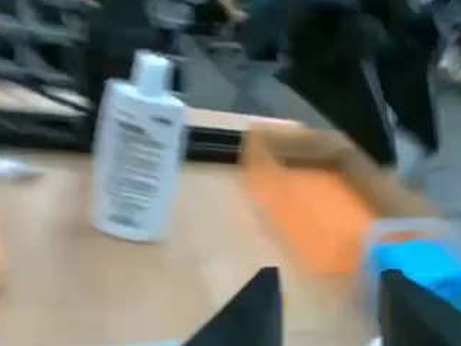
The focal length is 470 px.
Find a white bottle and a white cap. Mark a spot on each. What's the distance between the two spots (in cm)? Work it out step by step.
White bottle: pixel (140, 122), depth ≈ 40.7 cm
White cap: pixel (150, 73), depth ≈ 39.5 cm
Offset in the image plane ≈ 4.1 cm
Depth offset = 40.7 − 39.5 = 1.2 cm
Total distance = √(offset in the image plane² + depth offset²) = √(4.1² + 1.2²) = 4.3 cm
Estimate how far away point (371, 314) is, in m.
0.485
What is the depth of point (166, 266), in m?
0.453
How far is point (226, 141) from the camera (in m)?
0.689
